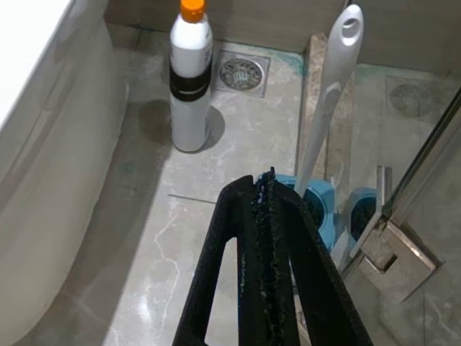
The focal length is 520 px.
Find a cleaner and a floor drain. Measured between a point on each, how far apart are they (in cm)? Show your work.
Cleaner: at (191, 31), depth: about 65.7 cm
Floor drain: at (242, 67), depth: about 90.7 cm
Difference across the image: about 8.5 cm
Depth difference = 90.7 - 65.7 = 25.0 cm
Straight-line distance = sqrt(difference across the image^2 + depth difference^2) = sqrt(8.5^2 + 25.0^2) = 26.4 cm
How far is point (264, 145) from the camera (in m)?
0.843
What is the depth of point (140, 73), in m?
0.895
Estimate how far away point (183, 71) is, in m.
0.690
